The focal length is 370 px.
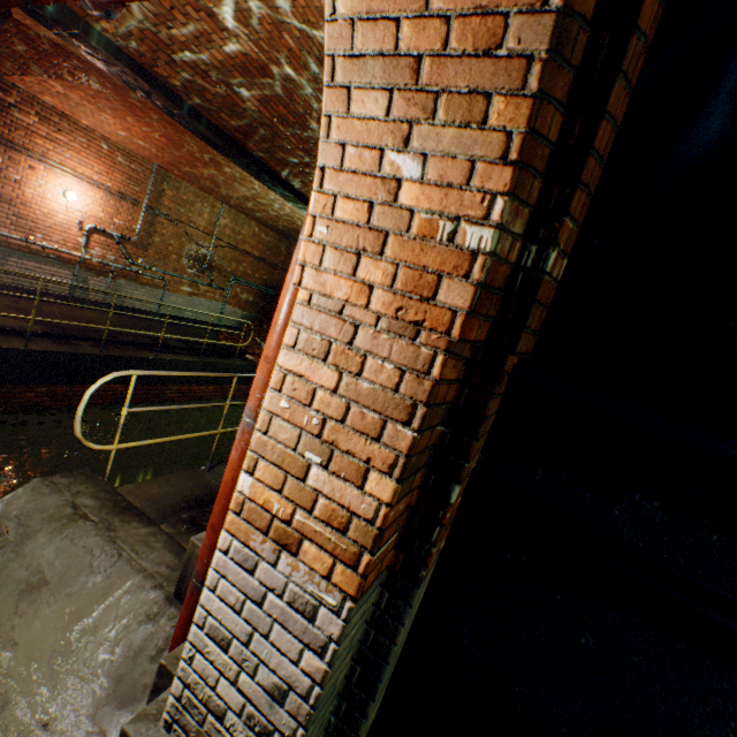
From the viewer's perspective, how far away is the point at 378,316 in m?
1.32

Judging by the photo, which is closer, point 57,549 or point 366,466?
point 366,466

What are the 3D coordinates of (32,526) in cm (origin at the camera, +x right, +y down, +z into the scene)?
(-253, 119, 278)

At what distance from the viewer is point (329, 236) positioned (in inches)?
53.4

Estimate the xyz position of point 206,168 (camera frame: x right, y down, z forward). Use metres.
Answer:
(-4.05, -5.00, 9.22)

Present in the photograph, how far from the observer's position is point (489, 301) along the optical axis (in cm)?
128

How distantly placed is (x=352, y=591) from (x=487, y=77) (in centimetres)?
166

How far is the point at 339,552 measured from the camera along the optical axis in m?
1.35

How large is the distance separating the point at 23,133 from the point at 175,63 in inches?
215

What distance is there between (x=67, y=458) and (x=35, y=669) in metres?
7.46

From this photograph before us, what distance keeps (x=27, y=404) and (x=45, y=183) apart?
4671 millimetres

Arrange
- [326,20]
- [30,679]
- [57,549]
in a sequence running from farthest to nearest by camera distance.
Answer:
[57,549] → [30,679] → [326,20]

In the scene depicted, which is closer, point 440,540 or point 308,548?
point 308,548

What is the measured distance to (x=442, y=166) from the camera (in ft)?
3.70

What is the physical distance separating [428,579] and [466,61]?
2060 mm

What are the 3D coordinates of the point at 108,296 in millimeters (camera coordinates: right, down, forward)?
(-6761, -1874, 9594)

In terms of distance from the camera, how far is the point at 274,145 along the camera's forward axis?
5.78m

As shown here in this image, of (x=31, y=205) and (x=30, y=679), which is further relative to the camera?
(x=31, y=205)

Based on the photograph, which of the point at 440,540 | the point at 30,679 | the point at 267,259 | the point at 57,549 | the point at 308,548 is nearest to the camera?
the point at 308,548

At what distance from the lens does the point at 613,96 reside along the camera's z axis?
1105mm

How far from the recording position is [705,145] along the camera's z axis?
1.29 metres

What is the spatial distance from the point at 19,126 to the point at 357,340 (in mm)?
10002

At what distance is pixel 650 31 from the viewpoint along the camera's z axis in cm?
119
